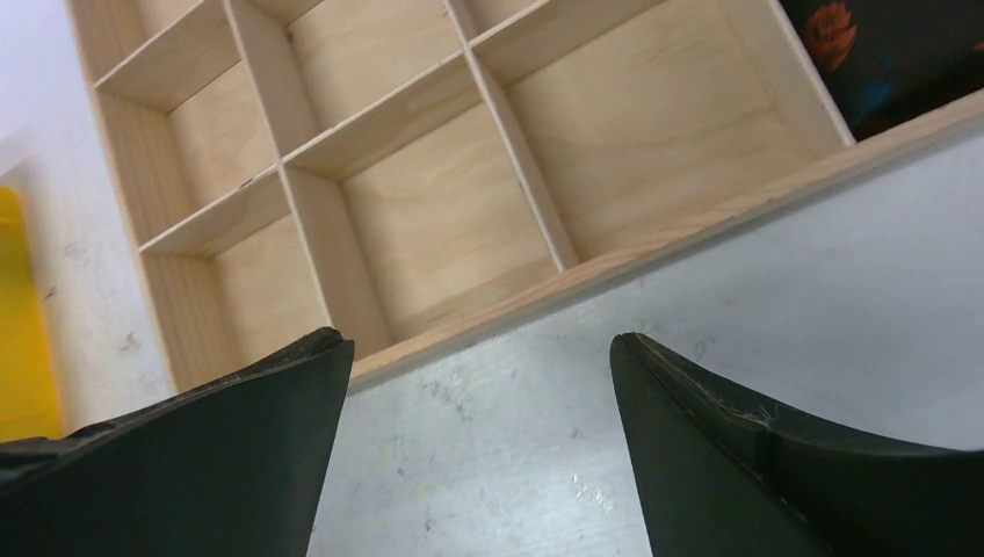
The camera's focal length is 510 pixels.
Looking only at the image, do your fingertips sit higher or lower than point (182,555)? higher
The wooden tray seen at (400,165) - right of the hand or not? no
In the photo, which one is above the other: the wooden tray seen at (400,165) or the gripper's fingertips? the wooden tray seen at (400,165)
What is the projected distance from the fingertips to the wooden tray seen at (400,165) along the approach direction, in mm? approx. 145 mm
